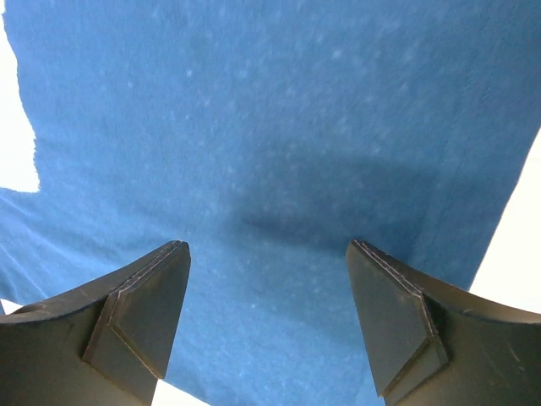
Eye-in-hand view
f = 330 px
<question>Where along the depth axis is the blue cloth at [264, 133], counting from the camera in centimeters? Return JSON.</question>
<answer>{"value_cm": 15.1}</answer>
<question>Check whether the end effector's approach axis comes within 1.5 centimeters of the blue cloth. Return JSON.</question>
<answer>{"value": false}</answer>
